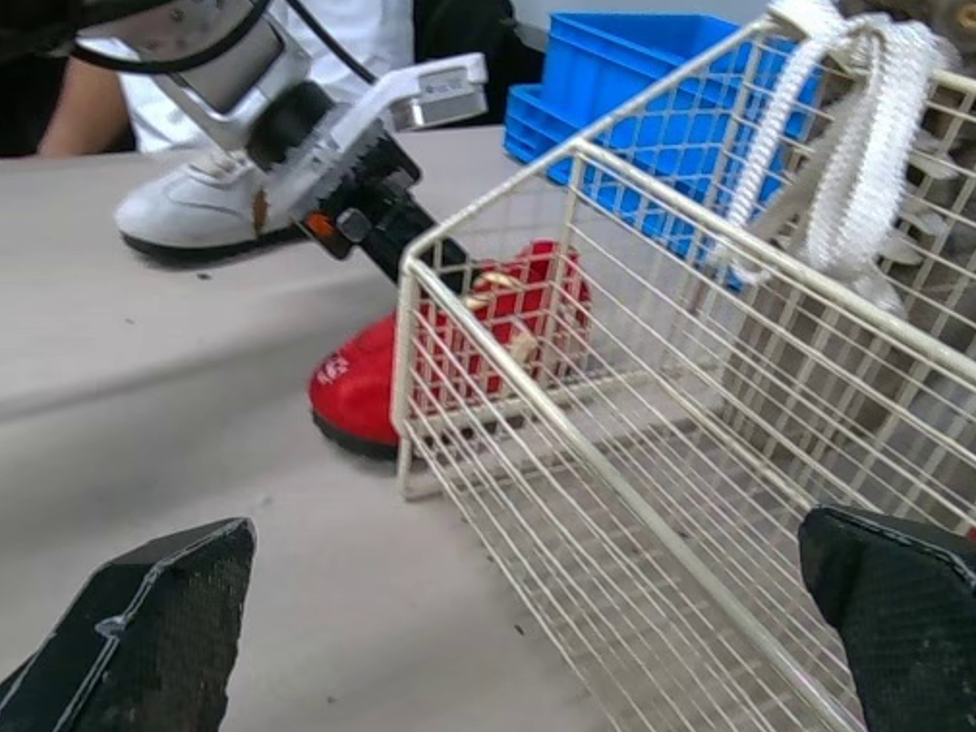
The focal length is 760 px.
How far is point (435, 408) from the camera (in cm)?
29.4
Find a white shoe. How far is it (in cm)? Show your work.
Pixel: (200, 213)
Opposite edges: (192, 161), (216, 258)
Size in pixels = √((216 - 192)² + (258 - 161)²) = 100 px
Physical size ≈ 6.0 cm
Depth = focal length · physical size / size in pixels = 760 · 6.0 / 100 = 45.6 cm
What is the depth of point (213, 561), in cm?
8.7
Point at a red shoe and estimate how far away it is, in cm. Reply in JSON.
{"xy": [513, 298], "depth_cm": 31.3}
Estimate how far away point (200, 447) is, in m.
0.332
